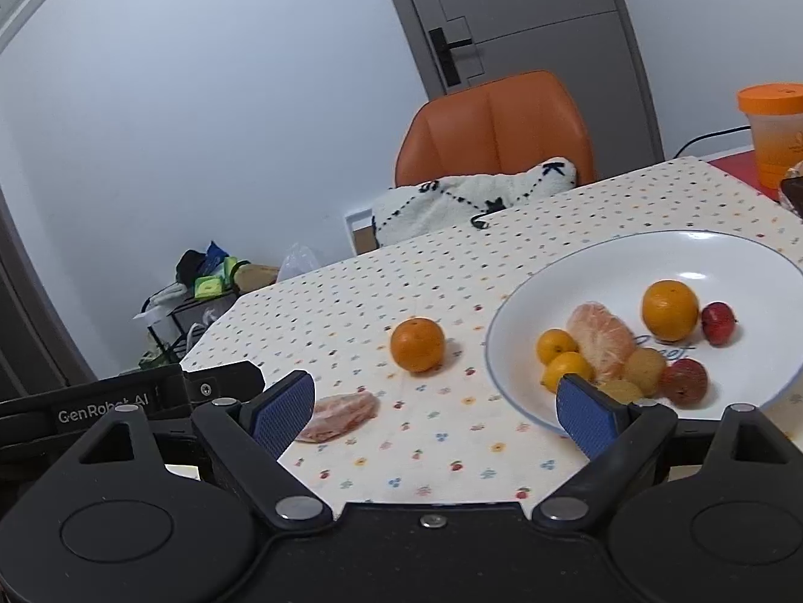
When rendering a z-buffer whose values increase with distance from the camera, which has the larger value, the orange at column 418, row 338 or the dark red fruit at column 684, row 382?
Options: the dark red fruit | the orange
the orange
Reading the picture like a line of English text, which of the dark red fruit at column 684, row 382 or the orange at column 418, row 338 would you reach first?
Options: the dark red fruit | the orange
the orange
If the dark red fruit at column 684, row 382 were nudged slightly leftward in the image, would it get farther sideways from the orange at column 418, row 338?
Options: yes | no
no
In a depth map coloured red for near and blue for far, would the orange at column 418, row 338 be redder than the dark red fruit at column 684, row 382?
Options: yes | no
no
